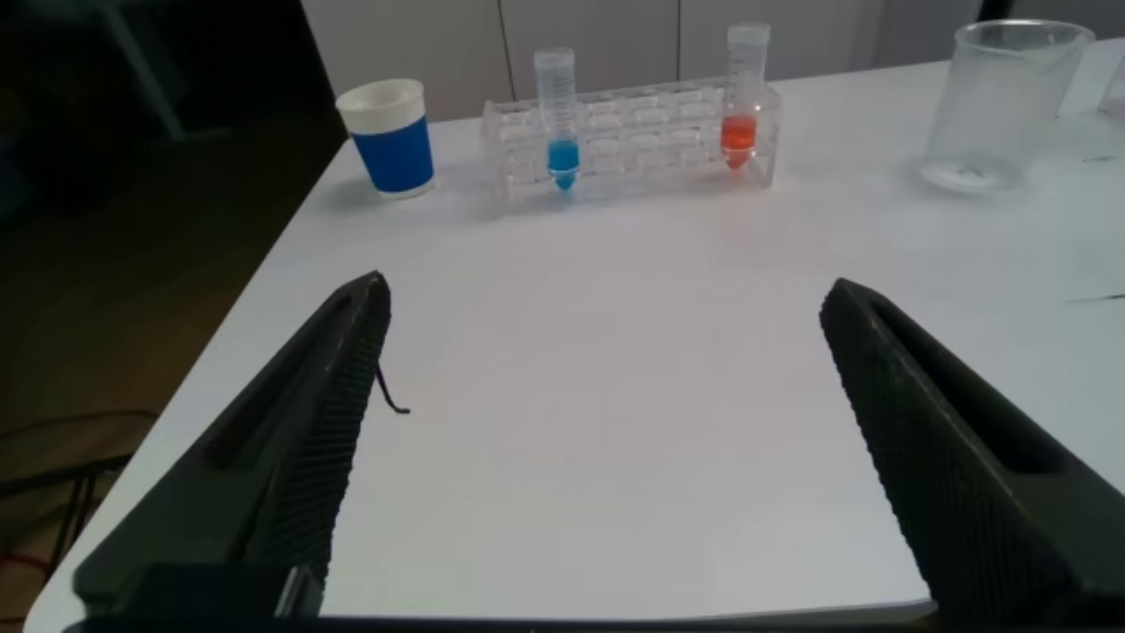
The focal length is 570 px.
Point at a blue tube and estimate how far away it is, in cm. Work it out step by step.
Location: (561, 122)
Endpoints: (553, 48), (561, 190)
Size in the image = √((561 − 553)² + (190 − 48)²) = 142 px
True size ≈ 11.1 cm
Distance = focal length × true size / size in the image = 570 × 11.1 / 142 = 44.6 cm
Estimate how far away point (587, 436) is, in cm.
30.5
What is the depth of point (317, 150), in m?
2.687
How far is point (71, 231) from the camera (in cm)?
236.0
